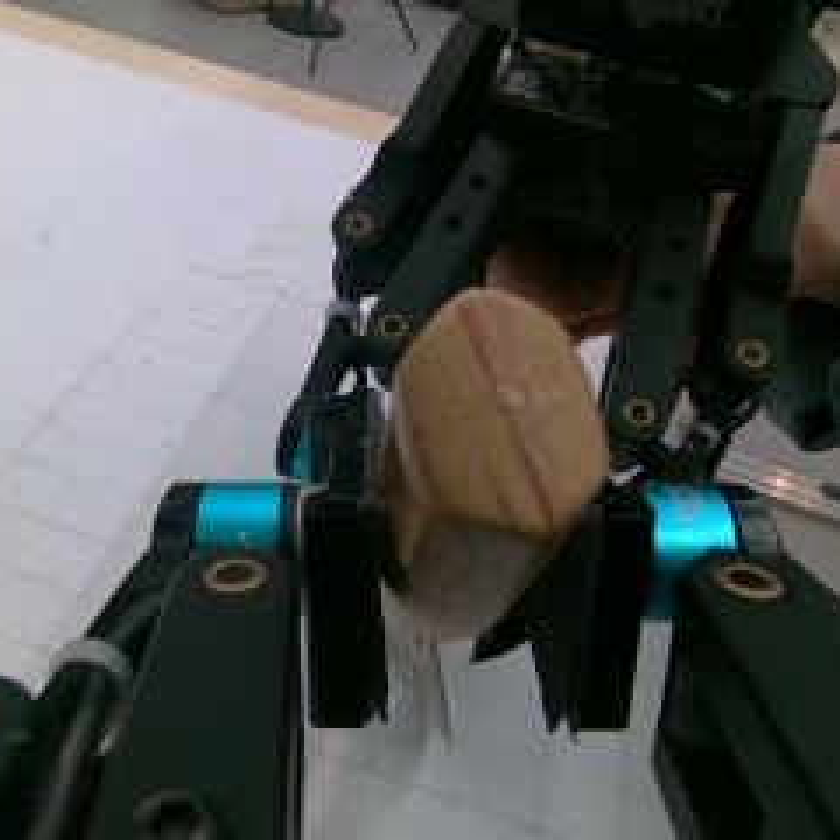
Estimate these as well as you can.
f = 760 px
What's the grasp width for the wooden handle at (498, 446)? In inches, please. approx. 0.9 in
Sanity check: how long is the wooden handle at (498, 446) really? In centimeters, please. approx. 3.7 cm
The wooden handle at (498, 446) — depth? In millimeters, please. approx. 75 mm
